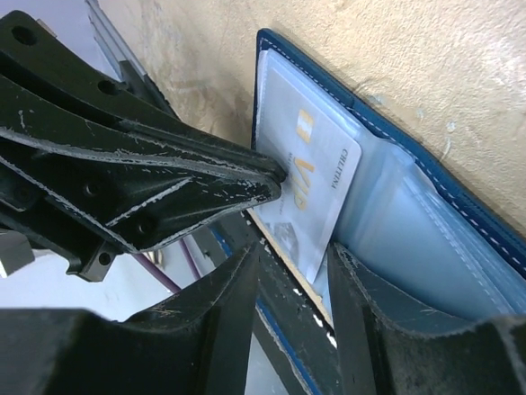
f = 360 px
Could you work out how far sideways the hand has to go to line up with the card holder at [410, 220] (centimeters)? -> My estimate is 3.6 cm right.
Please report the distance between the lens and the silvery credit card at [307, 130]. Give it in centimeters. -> Estimated at 13.0 cm.
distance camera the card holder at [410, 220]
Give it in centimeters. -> 10.7 cm.
